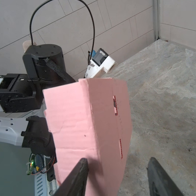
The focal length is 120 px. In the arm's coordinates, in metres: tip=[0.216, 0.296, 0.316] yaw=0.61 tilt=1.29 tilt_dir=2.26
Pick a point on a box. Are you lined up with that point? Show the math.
Box: at (86, 120)
Spot straight below the gripper: (124, 179)
Error right in the image ~ -0.012 m
Error up in the image ~ 0.018 m
Image right, in the arm's axes = (cos(yaw), sin(yaw)) = (cos(0.61), sin(0.61)) = (0.820, 0.573)
Image up, in the arm's axes = (-sin(yaw), cos(yaw)) = (-0.573, 0.820)
Move = error right * image right + error up * image up = -0.012 * (0.820, 0.573) + 0.018 * (-0.573, 0.820) = (-0.020, 0.008) m
Target = tip + move = (0.216, 0.296) + (-0.020, 0.008) = (0.196, 0.304) m
Length of the move = sqrt((-0.020)**2 + 0.008**2) = 0.022 m
Lined up (within 0.02 m)? 0.022 >= 0.02, so no
